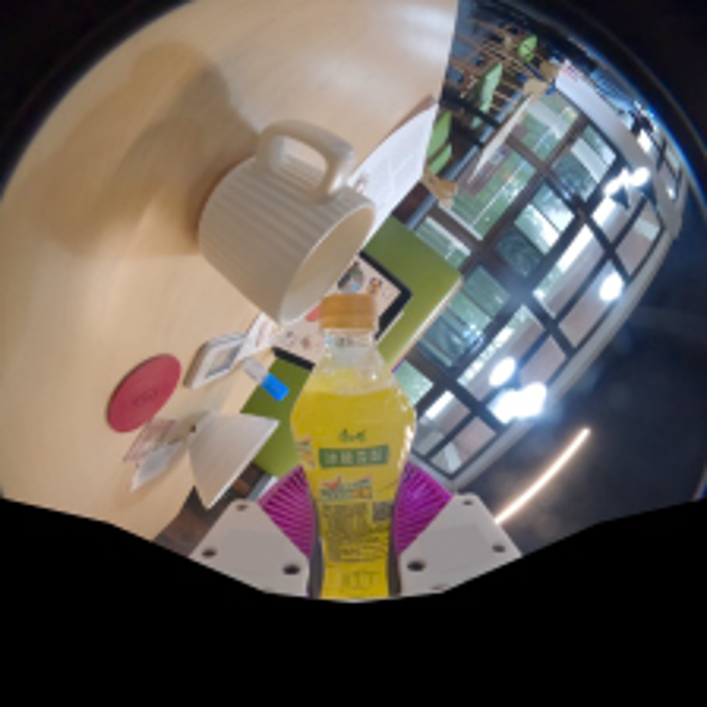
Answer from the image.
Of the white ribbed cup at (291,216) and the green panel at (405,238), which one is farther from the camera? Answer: the green panel
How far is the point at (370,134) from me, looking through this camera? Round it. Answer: 20 centimeters
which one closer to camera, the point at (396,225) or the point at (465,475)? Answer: the point at (396,225)
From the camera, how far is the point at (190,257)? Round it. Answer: 14 centimeters
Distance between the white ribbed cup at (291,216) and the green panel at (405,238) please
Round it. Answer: 100 centimeters
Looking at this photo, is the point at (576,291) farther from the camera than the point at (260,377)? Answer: yes
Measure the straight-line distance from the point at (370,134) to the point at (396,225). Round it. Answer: 86 centimeters
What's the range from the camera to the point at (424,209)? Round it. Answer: 231 centimeters
